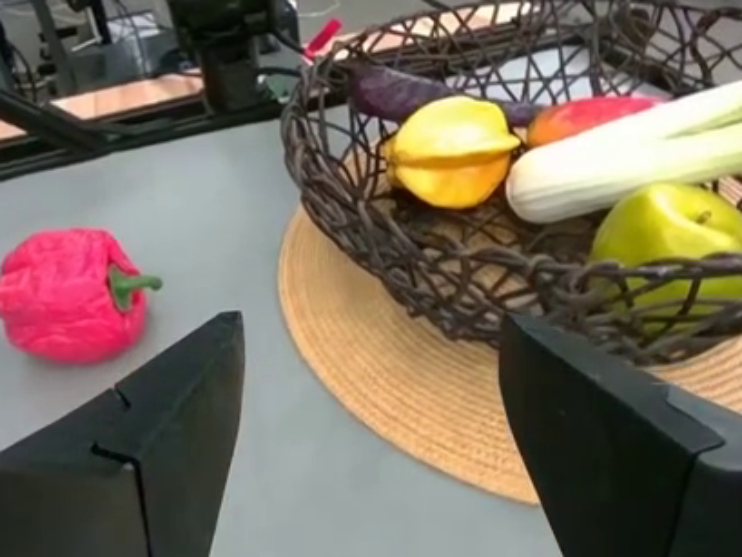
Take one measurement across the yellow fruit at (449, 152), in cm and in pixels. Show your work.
Real span ≈ 7.4 cm
Edge pixels: (422, 201), (479, 100)
Span in the image = √((479 - 422)² + (201 - 100)²) = 116 px
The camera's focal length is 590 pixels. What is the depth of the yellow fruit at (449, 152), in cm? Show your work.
Distance from the camera = focal length × real span / span in the image = 590 × 7.4 / 116 = 37.6 cm
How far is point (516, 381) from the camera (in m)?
0.097
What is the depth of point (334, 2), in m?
3.201
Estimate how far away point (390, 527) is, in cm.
25.2
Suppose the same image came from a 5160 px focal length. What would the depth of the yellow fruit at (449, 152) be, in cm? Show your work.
Distance from the camera = focal length × real span / span in the image = 5160 × 7.4 / 116 = 329.2 cm
